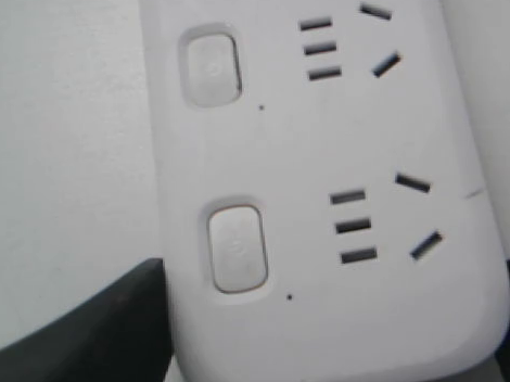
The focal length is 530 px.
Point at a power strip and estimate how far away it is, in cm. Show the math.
Pixel: (327, 157)
Edges: (157, 181), (473, 141)
Size in the image = sqrt((473 - 157)**2 + (181 - 141)**2) = 319 px
True size ~ 7.6 cm
Depth = focal length * true size / size in the image = 530 * 7.6 / 319 = 12.6 cm
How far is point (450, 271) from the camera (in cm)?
11.7
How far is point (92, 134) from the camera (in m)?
0.154
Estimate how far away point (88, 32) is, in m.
0.162
